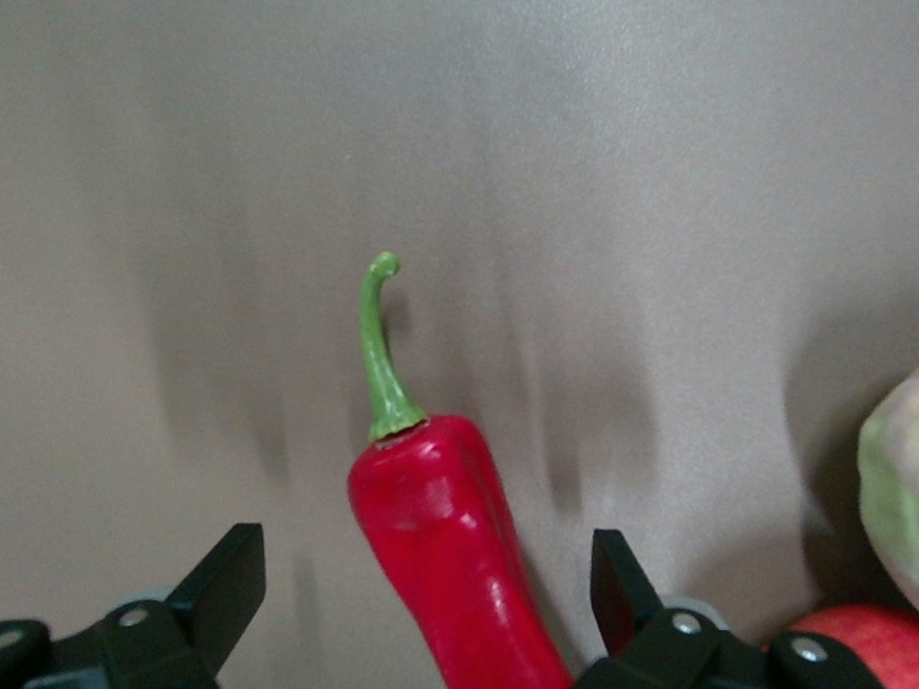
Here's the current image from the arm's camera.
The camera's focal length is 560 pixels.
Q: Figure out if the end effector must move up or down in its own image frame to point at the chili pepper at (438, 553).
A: up
